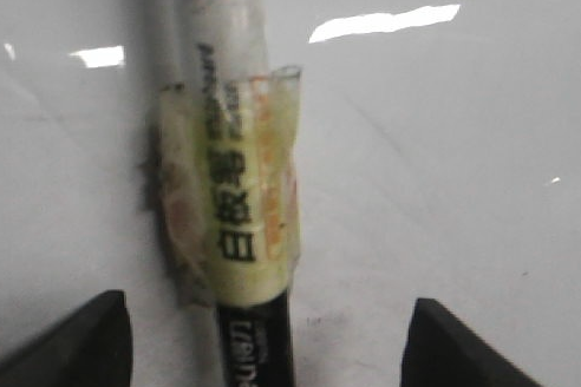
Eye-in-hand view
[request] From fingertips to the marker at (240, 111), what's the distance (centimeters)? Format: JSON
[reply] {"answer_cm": 5.1}
